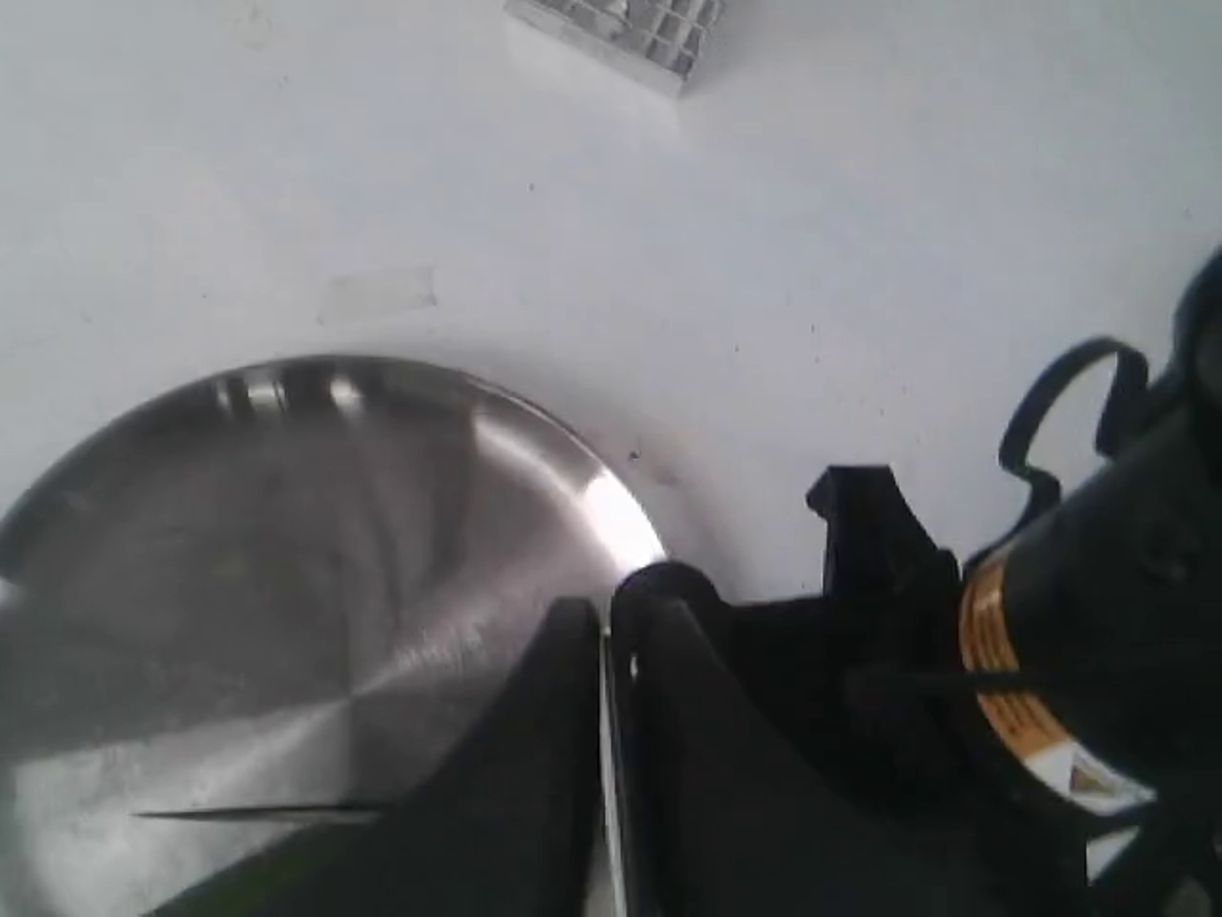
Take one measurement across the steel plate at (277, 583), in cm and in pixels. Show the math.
True span ≈ 16.4 cm
Edge pixels: (175, 391), (363, 799)
Span in the image = √((363 − 175)² + (799 − 391)²) = 449 px
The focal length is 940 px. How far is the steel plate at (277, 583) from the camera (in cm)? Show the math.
Depth = focal length × true span / span in the image = 940 × 16.4 / 449 = 34.3 cm
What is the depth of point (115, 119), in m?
0.40
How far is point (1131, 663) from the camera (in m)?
0.16
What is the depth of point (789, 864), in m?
0.06
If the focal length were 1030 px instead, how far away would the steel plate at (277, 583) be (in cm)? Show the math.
Depth = focal length × true span / span in the image = 1030 × 16.4 / 449 = 37.6 cm
